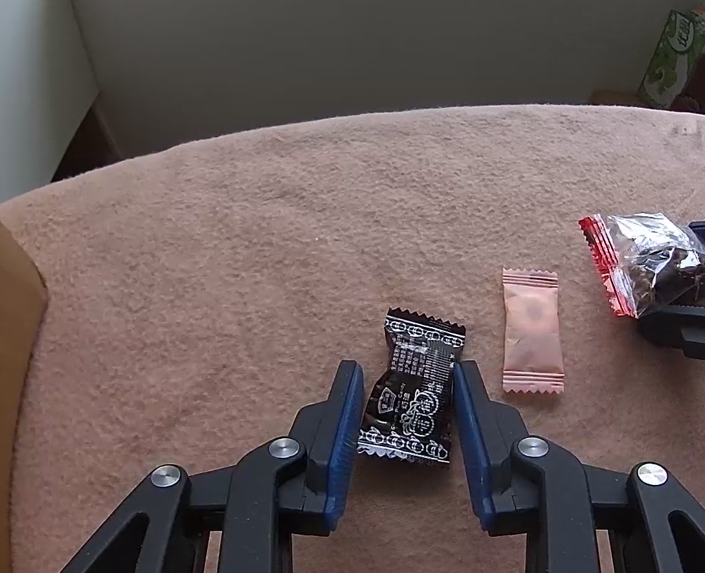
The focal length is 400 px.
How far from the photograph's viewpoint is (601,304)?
0.447 ft

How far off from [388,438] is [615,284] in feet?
0.32

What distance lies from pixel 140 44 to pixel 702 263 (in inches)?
27.74

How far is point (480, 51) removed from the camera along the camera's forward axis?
58.3 cm

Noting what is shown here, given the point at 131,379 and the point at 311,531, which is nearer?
the point at 311,531

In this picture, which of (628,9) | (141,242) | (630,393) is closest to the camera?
(630,393)

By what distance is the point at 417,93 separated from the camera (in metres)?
0.65

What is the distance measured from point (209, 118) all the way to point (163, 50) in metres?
0.15

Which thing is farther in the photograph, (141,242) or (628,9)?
(628,9)

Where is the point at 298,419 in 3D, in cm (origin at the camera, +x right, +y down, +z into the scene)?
(-1.3, 3.1, 9.0)

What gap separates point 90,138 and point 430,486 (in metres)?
0.74

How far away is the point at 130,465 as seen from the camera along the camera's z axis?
112 millimetres

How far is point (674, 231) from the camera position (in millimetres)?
122

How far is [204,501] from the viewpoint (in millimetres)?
67

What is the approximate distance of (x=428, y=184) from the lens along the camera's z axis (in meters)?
0.17

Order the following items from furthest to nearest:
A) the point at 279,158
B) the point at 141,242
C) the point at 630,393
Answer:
the point at 279,158 → the point at 141,242 → the point at 630,393

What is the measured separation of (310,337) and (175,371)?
51mm

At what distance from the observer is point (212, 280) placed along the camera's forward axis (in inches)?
5.89

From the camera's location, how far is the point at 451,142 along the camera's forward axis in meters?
0.19

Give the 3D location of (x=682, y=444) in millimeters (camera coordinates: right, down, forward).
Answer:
(120, 62, 102)

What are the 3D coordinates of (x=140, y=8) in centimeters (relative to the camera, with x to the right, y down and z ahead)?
(-33.8, -40.1, 42.5)

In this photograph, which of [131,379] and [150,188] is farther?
[150,188]

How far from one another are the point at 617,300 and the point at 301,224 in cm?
12.7
